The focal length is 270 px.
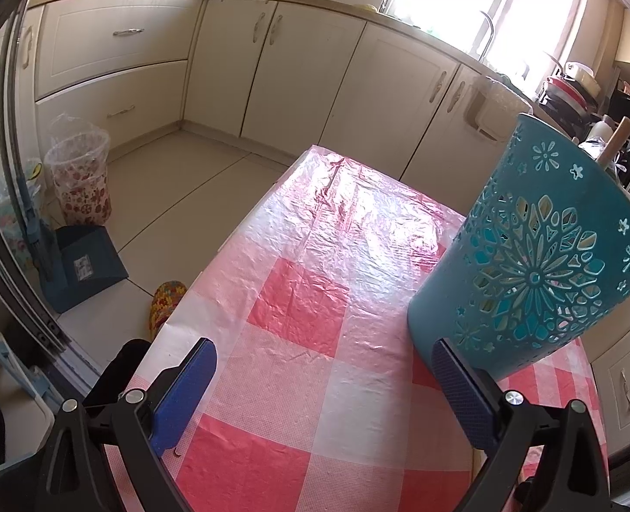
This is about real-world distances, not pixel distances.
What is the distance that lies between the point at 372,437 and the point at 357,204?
0.21 metres

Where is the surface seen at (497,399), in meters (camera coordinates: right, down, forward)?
(0.059, 0.046, 0.062)

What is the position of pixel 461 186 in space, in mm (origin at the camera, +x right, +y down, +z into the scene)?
(607, -298, 973)

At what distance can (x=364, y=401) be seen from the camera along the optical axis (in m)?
0.13

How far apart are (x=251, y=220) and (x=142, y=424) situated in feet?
0.52

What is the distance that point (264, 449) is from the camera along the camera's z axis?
98 mm

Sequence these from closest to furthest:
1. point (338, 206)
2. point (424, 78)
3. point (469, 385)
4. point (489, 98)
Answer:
point (469, 385) → point (338, 206) → point (489, 98) → point (424, 78)

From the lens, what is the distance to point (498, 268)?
110mm

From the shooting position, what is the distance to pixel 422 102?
82.7 cm

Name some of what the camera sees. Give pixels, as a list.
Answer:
- wooden stick (614, 146)
- blue dustpan (86, 270)
- floral bin (81, 183)

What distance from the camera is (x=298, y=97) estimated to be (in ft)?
3.15

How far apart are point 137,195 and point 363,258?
0.92 metres

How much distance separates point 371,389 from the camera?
0.457 ft

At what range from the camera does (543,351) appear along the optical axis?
0.335ft

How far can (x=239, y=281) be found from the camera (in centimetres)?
15.9

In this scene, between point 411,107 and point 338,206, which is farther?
point 411,107

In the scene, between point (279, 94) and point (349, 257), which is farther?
point (279, 94)

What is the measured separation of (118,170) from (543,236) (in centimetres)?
124.1
